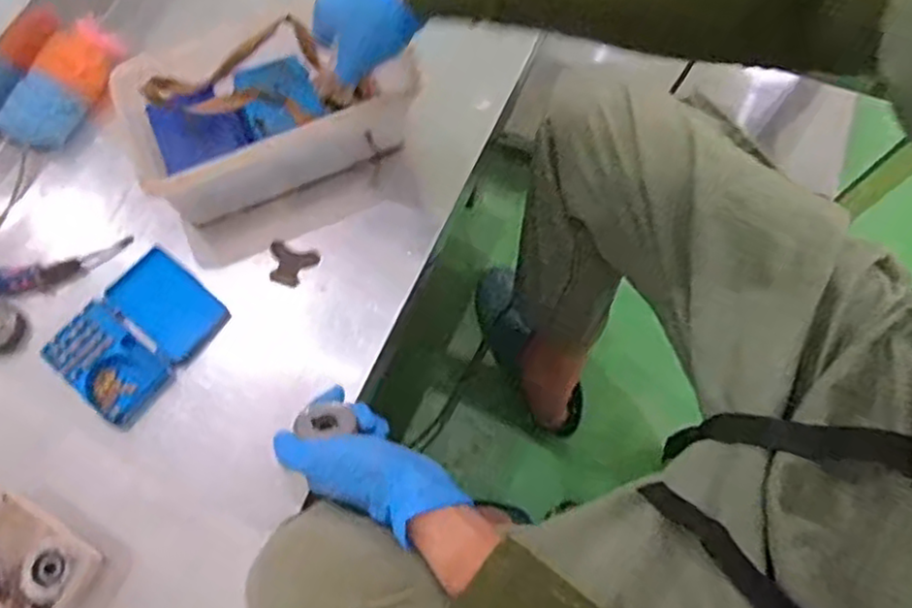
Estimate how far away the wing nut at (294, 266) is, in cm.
66.4
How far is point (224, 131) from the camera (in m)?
0.605
